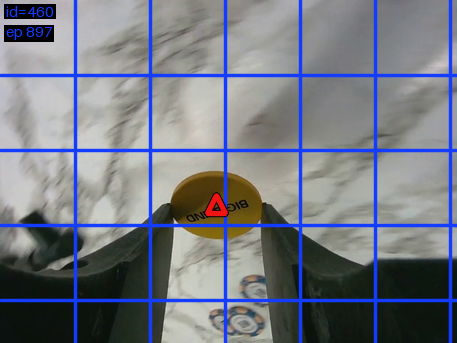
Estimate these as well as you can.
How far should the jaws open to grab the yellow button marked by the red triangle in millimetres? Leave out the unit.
47
